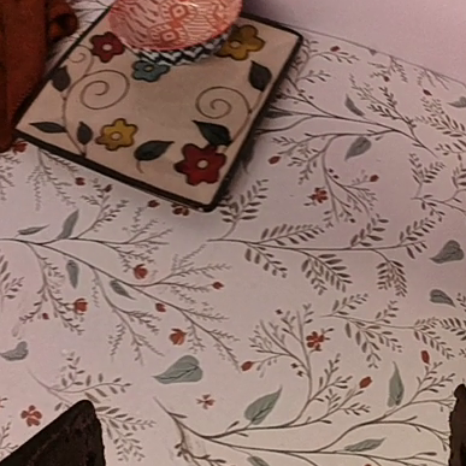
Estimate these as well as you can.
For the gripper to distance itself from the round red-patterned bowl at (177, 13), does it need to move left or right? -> right
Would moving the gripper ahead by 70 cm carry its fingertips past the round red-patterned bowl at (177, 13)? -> Yes
